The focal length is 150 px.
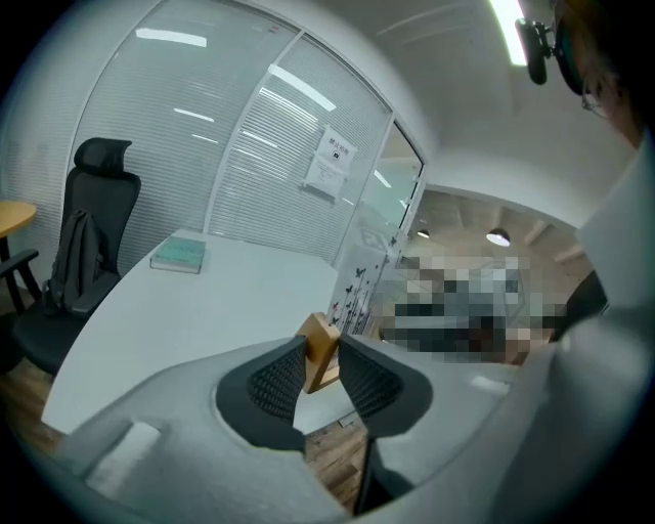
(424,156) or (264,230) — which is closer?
(264,230)

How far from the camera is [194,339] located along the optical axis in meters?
0.242

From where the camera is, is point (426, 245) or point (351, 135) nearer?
point (351, 135)

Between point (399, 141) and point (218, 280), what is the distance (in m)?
2.079

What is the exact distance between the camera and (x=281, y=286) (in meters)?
0.609

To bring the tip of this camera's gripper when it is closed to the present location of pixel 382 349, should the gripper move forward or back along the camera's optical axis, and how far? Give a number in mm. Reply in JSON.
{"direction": "back", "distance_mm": 26}

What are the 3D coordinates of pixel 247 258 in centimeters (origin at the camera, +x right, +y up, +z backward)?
(-38.9, 0.8, -72.3)

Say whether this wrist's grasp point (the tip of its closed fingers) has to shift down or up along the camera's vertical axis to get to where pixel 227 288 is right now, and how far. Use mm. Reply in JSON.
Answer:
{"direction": "down", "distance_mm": 38}

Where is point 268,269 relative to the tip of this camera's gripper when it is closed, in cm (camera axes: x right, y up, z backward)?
(-27.3, 0.8, -58.9)

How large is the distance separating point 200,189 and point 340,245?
1.170m

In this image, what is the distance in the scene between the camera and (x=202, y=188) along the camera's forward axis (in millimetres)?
722

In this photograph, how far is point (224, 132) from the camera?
65.4 cm

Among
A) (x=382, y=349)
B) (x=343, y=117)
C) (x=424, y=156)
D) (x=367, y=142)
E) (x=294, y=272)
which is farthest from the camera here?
(x=424, y=156)

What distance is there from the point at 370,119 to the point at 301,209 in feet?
3.498

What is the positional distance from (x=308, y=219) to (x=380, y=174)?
926mm

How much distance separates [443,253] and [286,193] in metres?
5.443

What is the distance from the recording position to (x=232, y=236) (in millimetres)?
921

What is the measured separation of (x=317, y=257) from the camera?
1.256m

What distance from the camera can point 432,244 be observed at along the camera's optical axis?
15.509 feet

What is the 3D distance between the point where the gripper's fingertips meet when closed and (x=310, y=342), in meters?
0.021

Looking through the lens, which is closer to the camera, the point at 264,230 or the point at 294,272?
the point at 294,272

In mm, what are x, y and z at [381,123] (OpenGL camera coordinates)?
(531, 1303, -1140)

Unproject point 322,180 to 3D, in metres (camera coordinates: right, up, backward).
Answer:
(-0.019, 0.603, -1.098)

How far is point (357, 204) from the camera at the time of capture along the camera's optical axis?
1.365m

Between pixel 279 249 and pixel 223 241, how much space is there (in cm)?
38.6

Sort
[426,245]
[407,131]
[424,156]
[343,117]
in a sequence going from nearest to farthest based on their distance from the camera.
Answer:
[343,117] < [407,131] < [424,156] < [426,245]

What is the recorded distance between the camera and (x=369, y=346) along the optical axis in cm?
8.8
